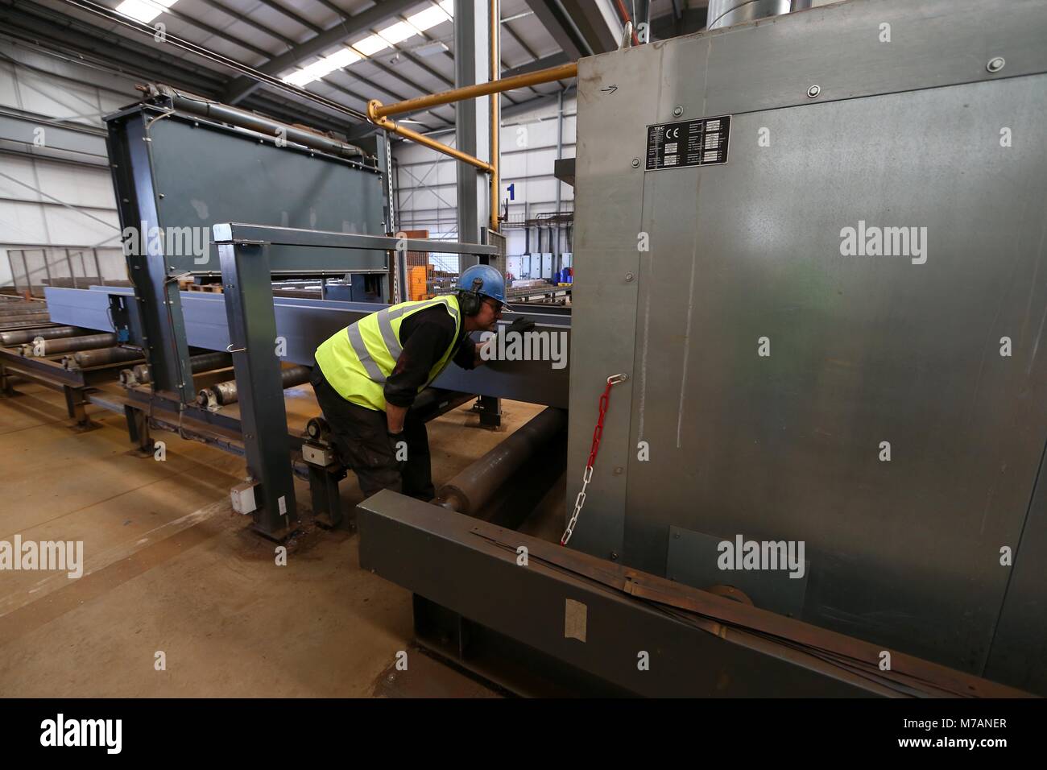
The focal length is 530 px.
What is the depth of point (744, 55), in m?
1.342
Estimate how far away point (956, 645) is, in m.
1.395
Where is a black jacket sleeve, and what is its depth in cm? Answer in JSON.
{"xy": [420, 353], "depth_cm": 220.2}
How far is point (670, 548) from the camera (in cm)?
163.6
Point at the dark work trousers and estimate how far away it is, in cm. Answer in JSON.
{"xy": [376, 445], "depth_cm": 245.4}
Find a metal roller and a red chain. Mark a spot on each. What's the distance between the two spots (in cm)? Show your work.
Metal roller: pixel (499, 464), depth ~ 226.2 cm
Red chain: pixel (592, 453), depth ~ 166.7 cm
Difference across the image ~ 33.7 cm
Depth difference = 226.2 - 166.7 = 59.5 cm
Distance = sqrt(difference across the image**2 + depth difference**2) = sqrt(33.7**2 + 59.5**2) = 68.4 cm
